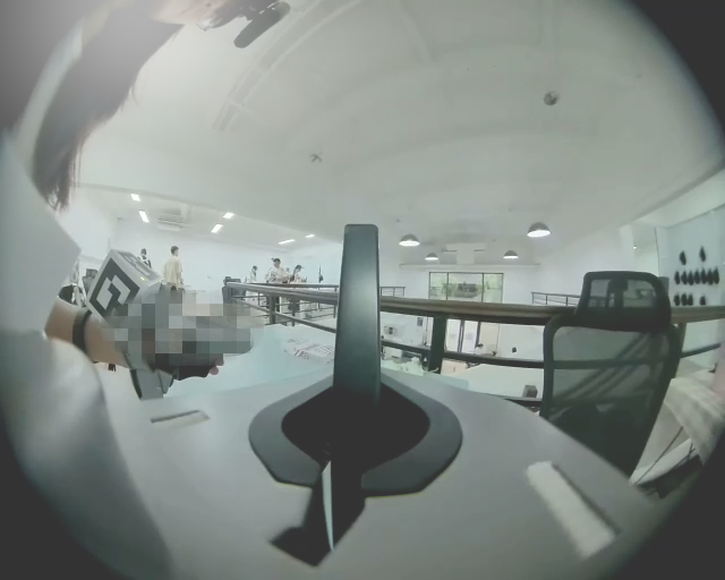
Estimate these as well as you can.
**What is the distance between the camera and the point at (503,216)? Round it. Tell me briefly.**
The depth of the point at (503,216) is 12 feet.

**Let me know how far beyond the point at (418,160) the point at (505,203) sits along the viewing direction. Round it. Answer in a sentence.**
The camera's distance to the point at (505,203) is greater than its distance to the point at (418,160) by 2 feet.

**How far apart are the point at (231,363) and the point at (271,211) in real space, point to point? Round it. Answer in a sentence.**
distance from the point at (231,363) to the point at (271,211) is roughly 10 feet

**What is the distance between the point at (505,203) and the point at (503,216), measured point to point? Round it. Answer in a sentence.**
The distance separating the point at (505,203) and the point at (503,216) is roughly 2 feet.

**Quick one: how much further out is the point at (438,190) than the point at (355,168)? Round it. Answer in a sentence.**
The difference in camera distance, the point at (438,190) minus the point at (355,168), is 2 feet.

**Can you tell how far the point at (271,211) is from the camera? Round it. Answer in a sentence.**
The point at (271,211) appears at a camera distance of 9 feet.

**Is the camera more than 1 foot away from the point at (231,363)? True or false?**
true

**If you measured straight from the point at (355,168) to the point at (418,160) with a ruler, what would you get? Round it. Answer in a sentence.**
Measured point to point, the point at (355,168) and the point at (418,160) are 4 feet apart.

